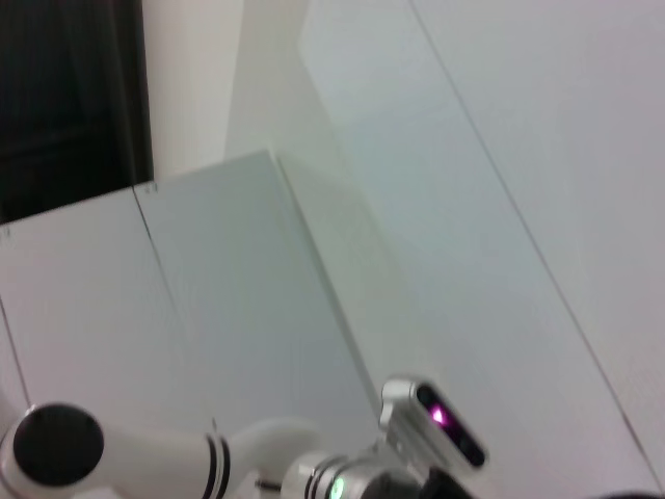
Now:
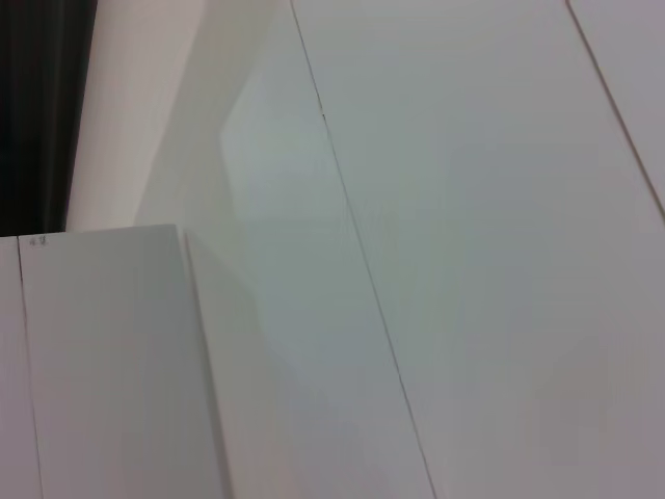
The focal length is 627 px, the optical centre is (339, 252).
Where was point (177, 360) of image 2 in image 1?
[296, 271]
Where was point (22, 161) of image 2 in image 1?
[99, 130]
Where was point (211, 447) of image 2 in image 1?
[343, 342]
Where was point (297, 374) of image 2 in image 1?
[418, 252]
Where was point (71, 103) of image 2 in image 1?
[134, 61]
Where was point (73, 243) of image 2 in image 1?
[178, 186]
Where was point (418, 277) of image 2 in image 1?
[528, 125]
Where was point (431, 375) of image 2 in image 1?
[555, 213]
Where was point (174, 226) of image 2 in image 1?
[266, 151]
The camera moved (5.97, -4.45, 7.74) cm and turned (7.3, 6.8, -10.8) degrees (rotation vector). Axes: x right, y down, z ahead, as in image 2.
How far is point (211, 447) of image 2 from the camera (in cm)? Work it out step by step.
In image 1: (343, 342)
Lens distortion: small
With the camera's turn undone = (343, 342) rotated by (-7.3, -6.8, 10.8) degrees = (242, 418)
Disparity in x = 242 - 211 = 31 px
Pixels from centre = 242 - 339 = -97 px
Depth = (focal length * move right - pixels from centre * move ahead) / disparity = (627 * 5.97 - (-97) * 7.74) / 31 = (3743.19 - (-750.78)) / 31 = 4493.97 / 31 = 145.0 cm
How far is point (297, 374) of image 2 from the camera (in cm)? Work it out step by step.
In image 1: (418, 252)
Lens distortion: small
With the camera's turn undone = (418, 252) rotated by (-7.3, -6.8, 10.8) degrees = (335, 340)
Disparity in x = 335 - 297 = 38 px
Pixels from centre = 335 - 339 = -4 px
Depth = (focal length * move right - pixels from centre * move ahead) / disparity = (627 * 5.97 - (-4) * 7.74) / 38 = (3743.19 - (-30.96)) / 38 = 3774.15 / 38 = 99.3 cm
